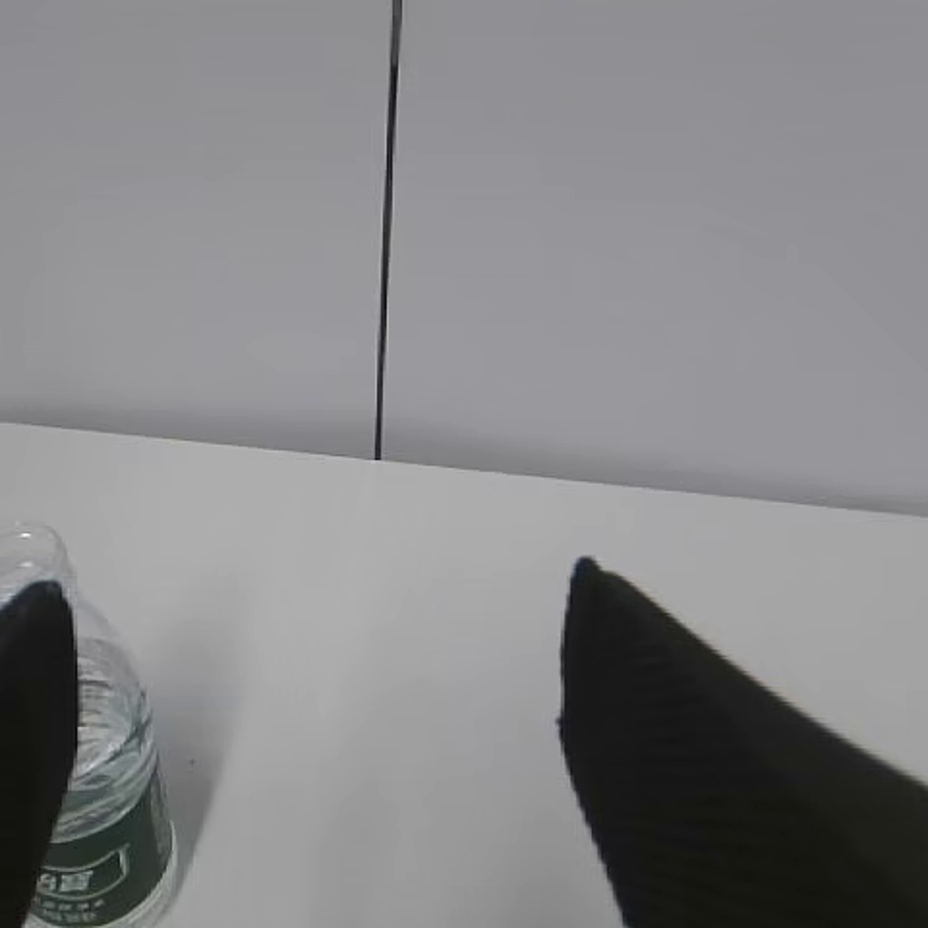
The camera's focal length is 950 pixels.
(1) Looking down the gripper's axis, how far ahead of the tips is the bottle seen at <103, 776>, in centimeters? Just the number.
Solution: 13.1
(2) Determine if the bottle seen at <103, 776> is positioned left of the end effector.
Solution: yes
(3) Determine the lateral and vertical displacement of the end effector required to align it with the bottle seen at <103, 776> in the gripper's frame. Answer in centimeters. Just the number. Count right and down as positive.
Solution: -6.6, 15.1
